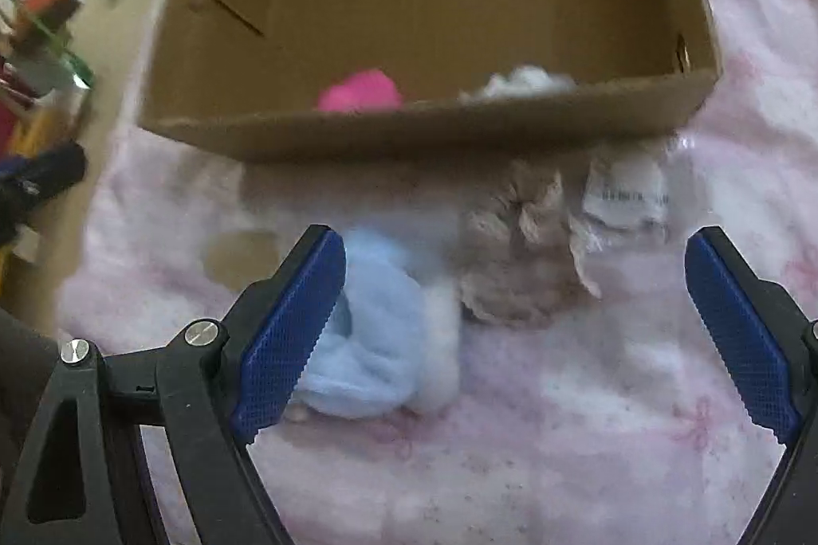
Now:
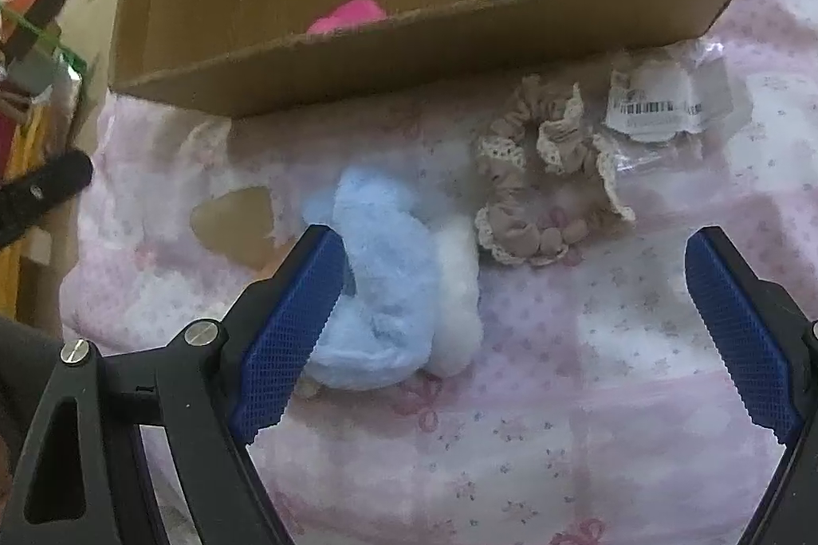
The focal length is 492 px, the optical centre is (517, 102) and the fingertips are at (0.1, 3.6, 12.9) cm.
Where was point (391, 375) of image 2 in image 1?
[375, 407]
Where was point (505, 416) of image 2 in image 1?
[472, 452]
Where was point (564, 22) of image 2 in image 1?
[552, 119]
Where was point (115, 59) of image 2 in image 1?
[144, 101]
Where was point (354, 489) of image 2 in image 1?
[332, 506]
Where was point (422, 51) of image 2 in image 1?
[426, 132]
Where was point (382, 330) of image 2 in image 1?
[371, 367]
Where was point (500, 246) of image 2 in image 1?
[480, 306]
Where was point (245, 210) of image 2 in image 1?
[253, 253]
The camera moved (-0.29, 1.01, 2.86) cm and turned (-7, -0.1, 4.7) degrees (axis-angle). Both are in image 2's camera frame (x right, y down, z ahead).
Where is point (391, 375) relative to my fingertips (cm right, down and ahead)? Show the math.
Same point in image 1: (375, 407)
Lens distortion: too large to triangulate
Depth by eye ≈ 14.7 cm
Right of the camera ≈ -4.4 cm
Down from the camera ≈ 9.4 cm
Offset = (right, down, depth) - fingertips = (-4.4, 9.4, 14.7) - (0.1, 3.6, 12.9) = (-4.5, 5.8, 1.8) cm
If I closed now, would that point be between the fingertips? no
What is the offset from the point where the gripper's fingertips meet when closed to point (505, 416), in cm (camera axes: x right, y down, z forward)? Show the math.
Same point in image 1: (472, 452)
Lens distortion: too large to triangulate
Depth by eye ≈ 15.9 cm
Right of the camera ≈ -0.4 cm
Down from the camera ≈ 11.9 cm
Offset = (right, down, depth) - fingertips = (-0.4, 11.9, 15.9) - (0.1, 3.6, 12.9) = (-0.5, 8.3, 3.0) cm
If I closed now, would that point be between the fingertips? no
